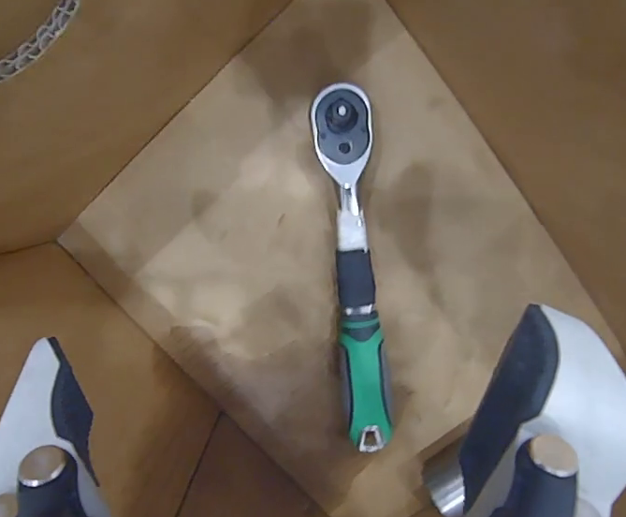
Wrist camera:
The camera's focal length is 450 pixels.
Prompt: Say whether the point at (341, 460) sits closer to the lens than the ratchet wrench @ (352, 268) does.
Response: No

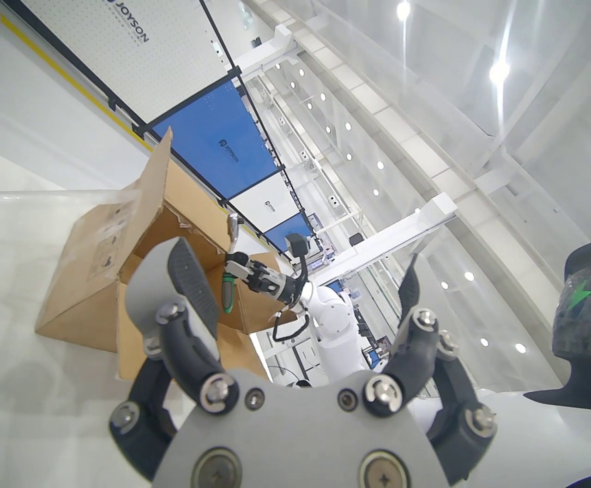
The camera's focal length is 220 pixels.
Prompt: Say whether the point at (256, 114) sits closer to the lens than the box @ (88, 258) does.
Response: No

